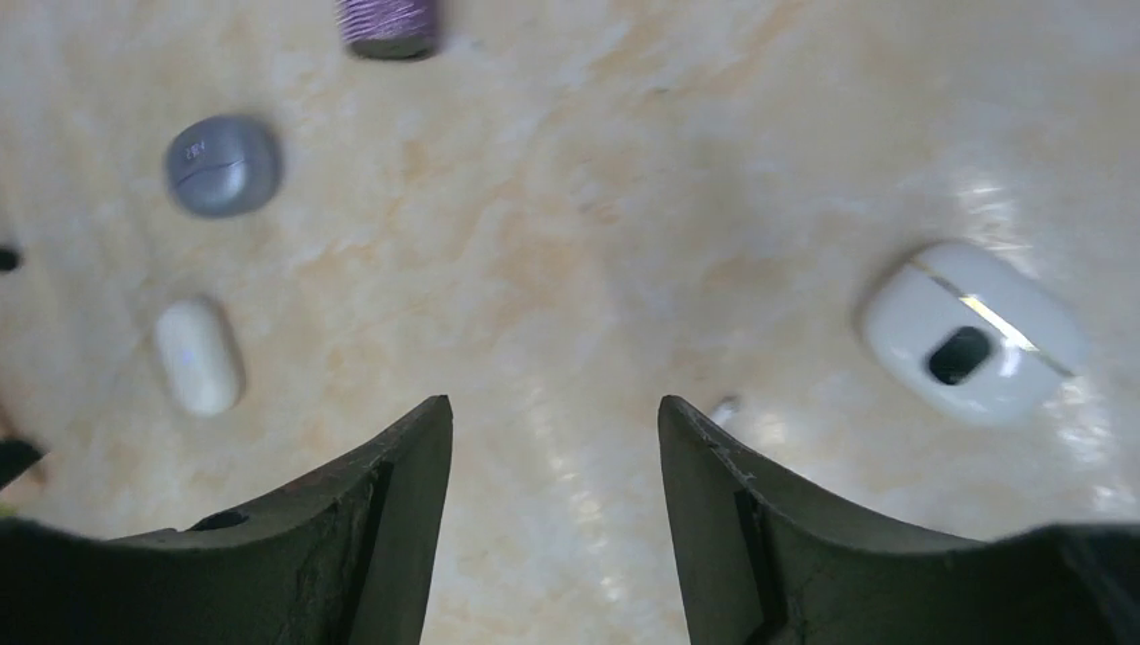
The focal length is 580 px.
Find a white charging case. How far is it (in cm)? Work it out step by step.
Location: (979, 341)
Edge pixels: (922, 397), (1023, 275)
Size in pixels = sqrt((1023 - 922)^2 + (397 - 275)^2) = 158 px
Actual size ≈ 4.5 cm
Distance from the camera = focal length * actual size / size in pixels = 580 * 4.5 / 158 = 16.5 cm
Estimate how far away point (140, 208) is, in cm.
35.0
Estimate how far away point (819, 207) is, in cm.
20.0
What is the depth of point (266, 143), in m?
0.287
